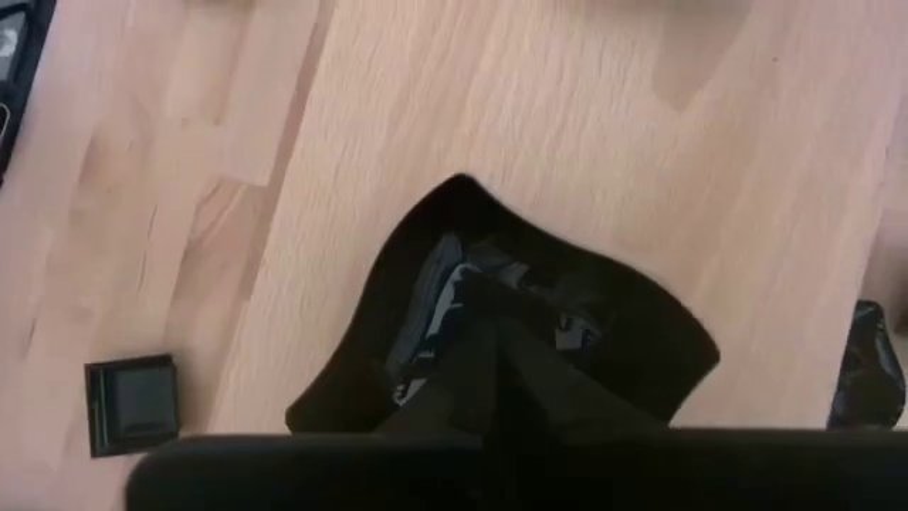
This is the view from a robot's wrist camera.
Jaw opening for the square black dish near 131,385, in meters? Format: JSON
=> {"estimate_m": 0.055}
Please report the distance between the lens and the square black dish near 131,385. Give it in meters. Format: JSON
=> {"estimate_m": 0.304}
